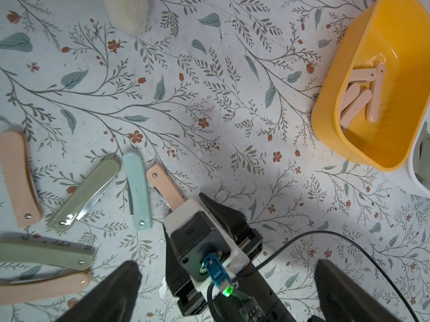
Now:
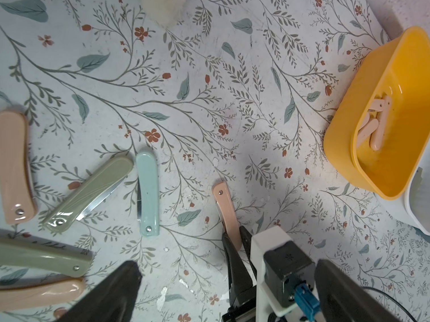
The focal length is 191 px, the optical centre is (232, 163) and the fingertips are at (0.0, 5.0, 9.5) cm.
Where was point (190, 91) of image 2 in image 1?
[166, 91]
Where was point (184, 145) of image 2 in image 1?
[166, 142]
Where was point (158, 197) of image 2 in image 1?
[148, 192]
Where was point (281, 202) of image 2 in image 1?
[273, 186]
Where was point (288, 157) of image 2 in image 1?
[274, 141]
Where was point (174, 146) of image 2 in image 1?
[157, 144]
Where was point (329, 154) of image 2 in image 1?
[318, 133]
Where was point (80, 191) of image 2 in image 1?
[75, 194]
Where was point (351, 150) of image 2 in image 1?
[334, 124]
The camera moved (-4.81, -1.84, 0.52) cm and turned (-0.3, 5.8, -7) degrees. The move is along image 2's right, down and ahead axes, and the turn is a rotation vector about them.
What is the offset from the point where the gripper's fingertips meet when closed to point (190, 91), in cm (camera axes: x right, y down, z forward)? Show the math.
In image 1: (166, 91)
Lens distortion: small
Corrected for the turn = (166, 91) rotated by (0.3, -5.8, 7) degrees = (153, 78)
Disparity in x = 153 − 190 = -37 px
Pixels from centre = 153 − 232 = -79 px
Depth = (focal length × move right − pixels from centre × move ahead) / disparity = (191 × (-4.81) − (-79) × 0.52) / (-37) = (-918.71 − (-41.08)) / (-37) = -877.63 / (-37) = 23.7 cm
Right of the camera ≈ -5.1 cm
Down from the camera ≈ -8.4 cm
Offset = (right, down, depth) − fingertips = (-5.1, -8.4, 23.7) − (0.0, 5.0, 9.5) = (-5.1, -13.4, 14.2) cm
Between the fingers? no
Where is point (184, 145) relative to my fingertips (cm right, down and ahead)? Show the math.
In image 1: (166, 142)
Lens distortion: small
Corrected for the turn = (166, 142) rotated by (0.3, -5.8, 7) degrees = (147, 131)
Disparity in x = 147 − 184 = -37 px
Pixels from centre = 147 − 232 = -85 px
Depth = (focal length × move right − pixels from centre × move ahead) / disparity = (191 × (-4.81) − (-85) × 0.52) / (-37) = (-918.71 − (-44.2)) / (-37) = -874.51 / (-37) = 23.6 cm
Right of the camera ≈ -5.9 cm
Down from the camera ≈ -2.0 cm
Offset = (right, down, depth) − fingertips = (-5.9, -2.0, 23.6) − (0.0, 5.0, 9.5) = (-5.9, -7.0, 14.1) cm
Between the fingers? no
